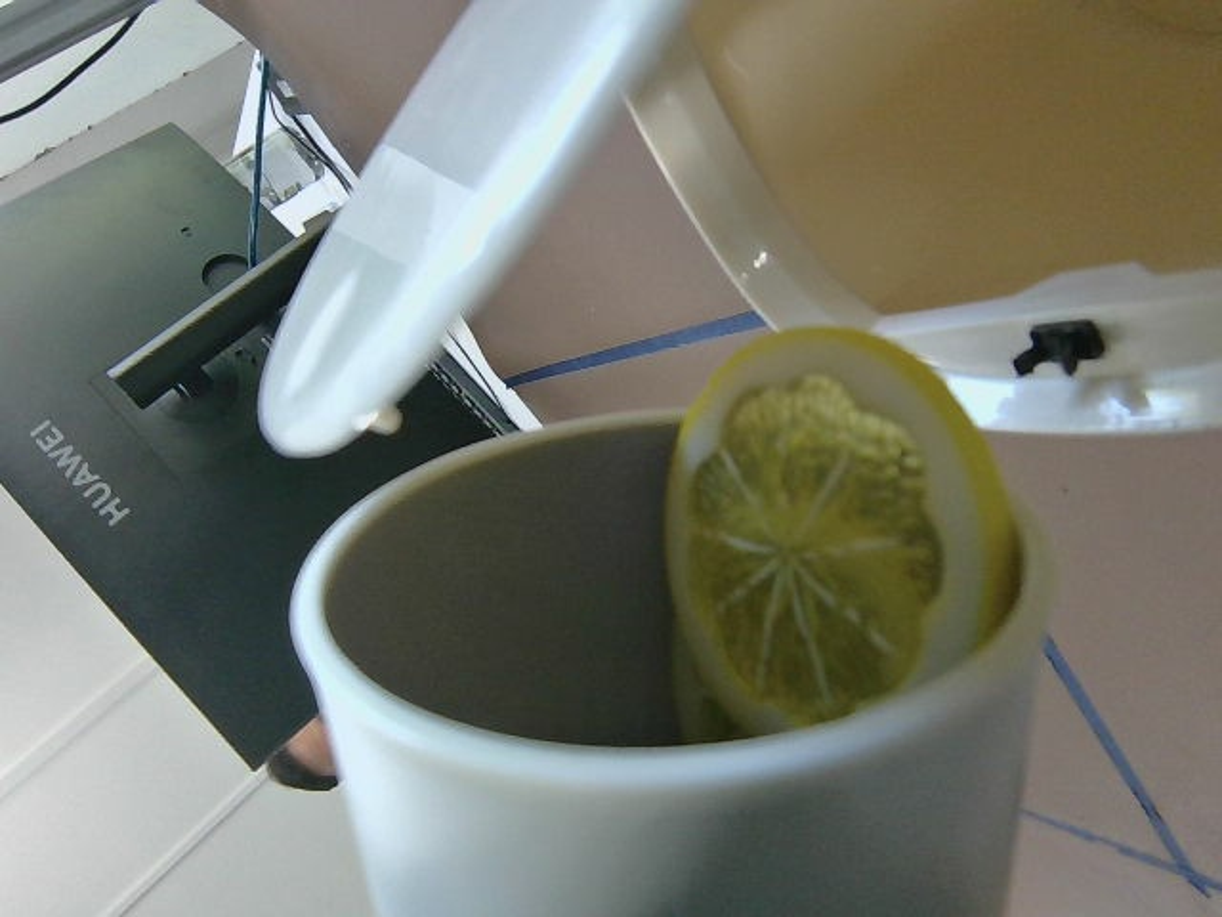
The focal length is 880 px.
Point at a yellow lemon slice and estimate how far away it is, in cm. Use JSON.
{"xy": [842, 545], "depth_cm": 11.4}
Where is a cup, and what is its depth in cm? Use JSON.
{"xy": [482, 610], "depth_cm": 13.3}
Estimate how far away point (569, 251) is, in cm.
52.7
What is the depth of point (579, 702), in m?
0.143
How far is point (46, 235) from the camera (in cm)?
77.6
